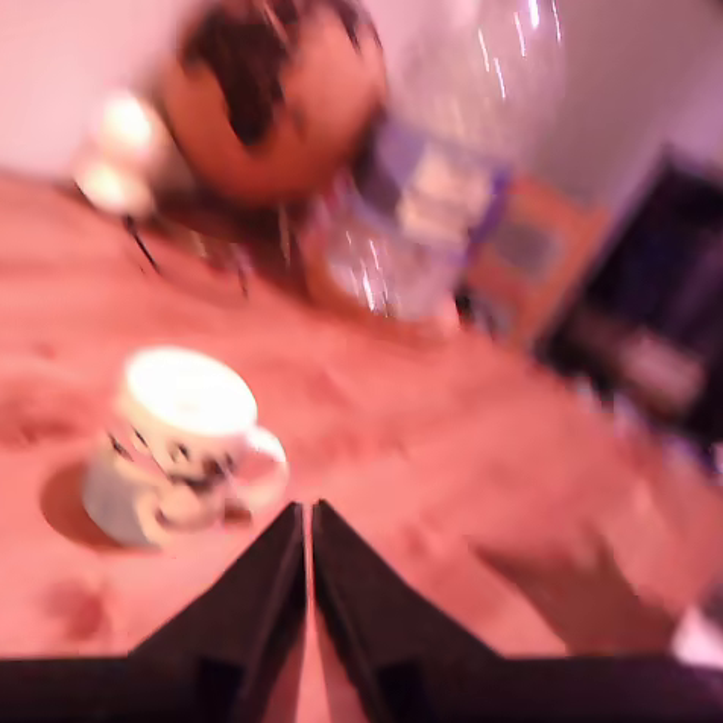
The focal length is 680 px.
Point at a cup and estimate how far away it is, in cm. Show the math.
Pixel: (187, 454)
Edge pixels: (165, 540), (225, 366)
Apparent span = sqrt((225 - 165)**2 + (540 - 366)**2) = 184 px
Actual span ~ 10.3 cm
Distance from the camera = focal length * actual span / apparent span = 680 * 10.3 / 184 = 38.1 cm
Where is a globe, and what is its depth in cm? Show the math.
Pixel: (275, 84)
Edge pixels: (164, 103), (382, 103)
Apparent span = 382 - 164 = 218 px
Actual span ~ 23.7 cm
Distance from the camera = focal length * actual span / apparent span = 680 * 23.7 / 218 = 73.9 cm
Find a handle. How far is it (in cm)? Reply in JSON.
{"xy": [258, 485], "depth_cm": 44.7}
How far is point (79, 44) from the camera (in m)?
0.713
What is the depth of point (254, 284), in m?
0.751
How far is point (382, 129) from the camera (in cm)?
70.5
